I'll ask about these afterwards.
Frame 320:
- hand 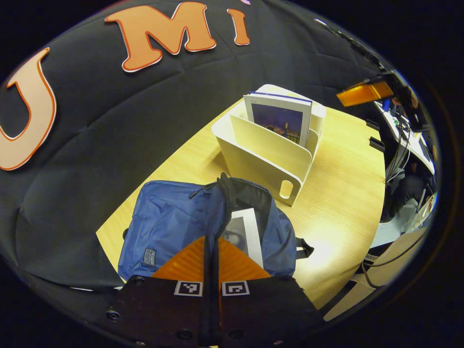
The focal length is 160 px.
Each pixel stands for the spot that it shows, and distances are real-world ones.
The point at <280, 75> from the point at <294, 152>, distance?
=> 74 cm
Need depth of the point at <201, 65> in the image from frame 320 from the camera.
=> 41 cm
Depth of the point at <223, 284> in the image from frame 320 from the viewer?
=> 6 cm
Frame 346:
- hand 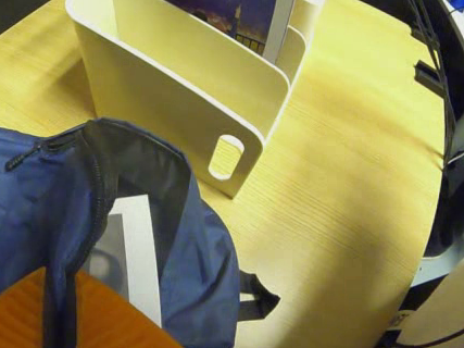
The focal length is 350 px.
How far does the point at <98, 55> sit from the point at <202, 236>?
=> 22 cm
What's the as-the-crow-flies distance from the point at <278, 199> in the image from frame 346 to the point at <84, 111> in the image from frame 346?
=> 29 cm
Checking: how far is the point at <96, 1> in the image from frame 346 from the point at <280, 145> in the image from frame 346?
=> 31 cm
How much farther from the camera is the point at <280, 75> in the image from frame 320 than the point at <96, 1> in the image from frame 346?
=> 41 cm
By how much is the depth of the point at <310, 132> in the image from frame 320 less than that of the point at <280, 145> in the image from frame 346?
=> 10 cm
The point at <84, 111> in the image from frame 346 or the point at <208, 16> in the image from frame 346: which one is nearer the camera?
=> the point at <208, 16> in the image from frame 346
